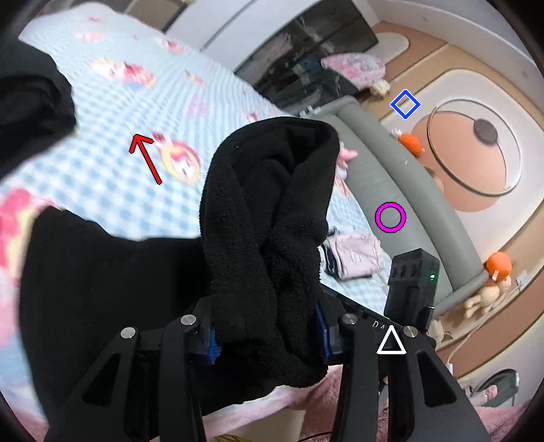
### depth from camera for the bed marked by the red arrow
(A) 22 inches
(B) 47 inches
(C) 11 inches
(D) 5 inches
C

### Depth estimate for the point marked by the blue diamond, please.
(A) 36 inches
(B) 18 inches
A

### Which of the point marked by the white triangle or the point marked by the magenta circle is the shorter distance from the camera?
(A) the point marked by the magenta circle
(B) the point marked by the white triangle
B

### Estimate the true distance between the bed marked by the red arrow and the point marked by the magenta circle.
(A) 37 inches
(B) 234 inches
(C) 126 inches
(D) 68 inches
A

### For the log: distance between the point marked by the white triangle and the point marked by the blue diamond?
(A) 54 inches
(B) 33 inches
A

